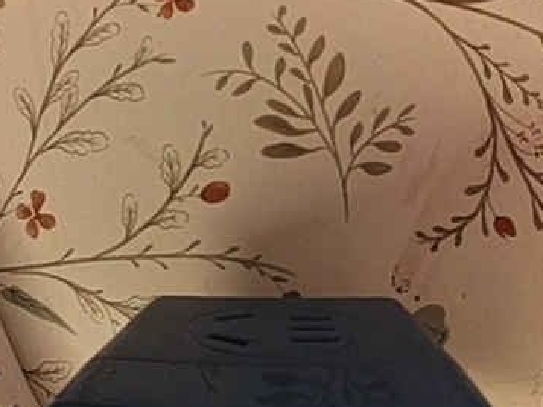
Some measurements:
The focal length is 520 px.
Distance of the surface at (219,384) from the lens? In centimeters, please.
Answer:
6.5 centimeters
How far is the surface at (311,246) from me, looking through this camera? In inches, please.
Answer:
5.2 inches
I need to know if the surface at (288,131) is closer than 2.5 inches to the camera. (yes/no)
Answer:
no
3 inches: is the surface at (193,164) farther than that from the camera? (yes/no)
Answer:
yes
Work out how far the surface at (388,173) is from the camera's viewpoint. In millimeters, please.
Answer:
127 millimeters
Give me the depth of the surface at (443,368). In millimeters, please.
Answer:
72 millimeters
